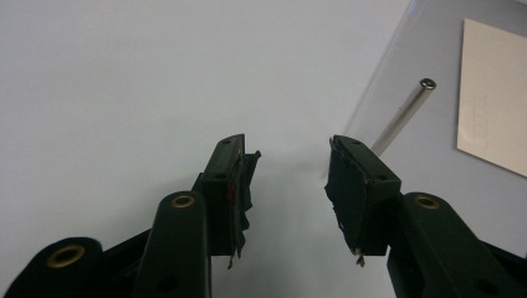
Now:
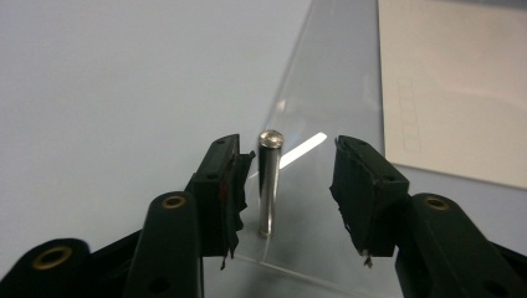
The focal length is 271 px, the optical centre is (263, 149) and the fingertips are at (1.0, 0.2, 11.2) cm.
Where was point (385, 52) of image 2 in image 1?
[466, 70]
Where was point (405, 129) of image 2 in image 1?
[476, 129]
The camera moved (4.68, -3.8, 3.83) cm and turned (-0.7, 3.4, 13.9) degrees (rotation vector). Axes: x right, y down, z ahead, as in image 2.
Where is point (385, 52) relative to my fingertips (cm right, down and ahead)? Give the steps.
Match in image 1: (466, 70)
Lens distortion: small
Without the rotation = (466, 70) rotated by (0.7, -3.4, -13.9) degrees = (419, 27)
Disparity in x = 419 − 385 = 34 px
Pixels from centre = 419 − 263 = 156 px
Depth = (focal length × move right − pixels from centre × move ahead) ÷ disparity = (271 × 4.68 − 156 × 3.83) ÷ 34 = (1268.28 − 597.48) ÷ 34 = 670.8 ÷ 34 = 19.7 cm
Right of the camera = (x − centre x) × depth ÷ focal length = (385 − 263) × 19.7 ÷ 271 = 8.9 cm
Down from the camera = (y − centre y) × depth ÷ focal length = (52 − 149) × 19.7 ÷ 271 = -7.1 cm
From the fingertips = (right, down, depth) − fingertips = (8.9, -7.1, 19.7) − (1.0, 0.2, 11.2) = (7.9, -7.3, 8.5) cm
Is that point where the fingertips would close? no
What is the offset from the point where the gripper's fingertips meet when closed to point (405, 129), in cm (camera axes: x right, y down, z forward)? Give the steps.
Match in image 1: (476, 129)
Lens distortion: small
Without the rotation = (476, 129) rotated by (0.7, -3.4, -13.9) degrees = (441, 80)
Disparity in y = 80 − 129 = -49 px
Pixels from centre = 80 − 149 = -69 px
Depth = (focal length × move down − pixels from centre × move ahead) ÷ disparity = (271 × (-3.8) − (-69) × 3.83) ÷ (-49) = (-1029.8 − (-264.27)) ÷ (-49) = -765.53 ÷ (-49) = 15.6 cm
Right of the camera = (x − centre x) × depth ÷ focal length = (405 − 263) × 15.6 ÷ 271 = 8.2 cm
Down from the camera = (y − centre y) × depth ÷ focal length = (129 − 149) × 15.6 ÷ 271 = -1.2 cm
From the fingertips = (right, down, depth) − fingertips = (8.2, -1.2, 15.6) − (1.0, 0.2, 11.2) = (7.2, -1.4, 4.4) cm
Is that point where the fingertips would close? no
